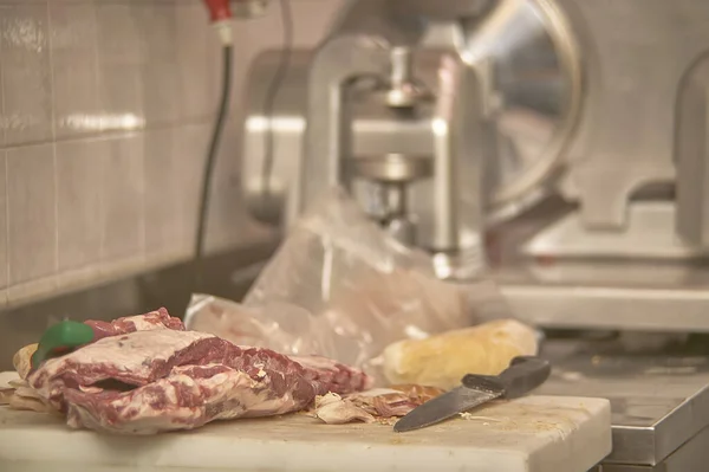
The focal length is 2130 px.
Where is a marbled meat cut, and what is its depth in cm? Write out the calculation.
Position in the image: (181, 379)
Edge pixels: (27, 379), (370, 381)
Apparent size = sqrt((370 - 27)^2 + (381 - 379)^2) = 343 px
Real size ≈ 33.0 cm
Depth = focal length * real size / apparent size = 2130 * 33.0 / 343 = 204.9 cm
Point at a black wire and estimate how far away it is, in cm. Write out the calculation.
Position in the image: (212, 162)
Edge pixels: (193, 290), (231, 46)
Apparent size = sqrt((231 - 193)^2 + (290 - 46)^2) = 247 px
Real size ≈ 34.8 cm
Depth = focal length * real size / apparent size = 2130 * 34.8 / 247 = 300.1 cm
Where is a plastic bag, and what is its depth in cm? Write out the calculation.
Position in the image: (342, 293)
Edge pixels: (190, 303), (490, 284)
Apparent size = sqrt((490 - 190)^2 + (303 - 284)^2) = 301 px
Real size ≈ 36.9 cm
Depth = focal length * real size / apparent size = 2130 * 36.9 / 301 = 261.1 cm
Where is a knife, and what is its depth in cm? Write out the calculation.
Position in the image: (479, 393)
Edge pixels: (394, 427), (548, 364)
Apparent size = sqrt((548 - 394)^2 + (427 - 364)^2) = 166 px
Real size ≈ 17.4 cm
Depth = focal length * real size / apparent size = 2130 * 17.4 / 166 = 223.3 cm
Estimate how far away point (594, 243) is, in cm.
322.3
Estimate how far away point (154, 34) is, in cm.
293.4
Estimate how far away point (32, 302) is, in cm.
248.6
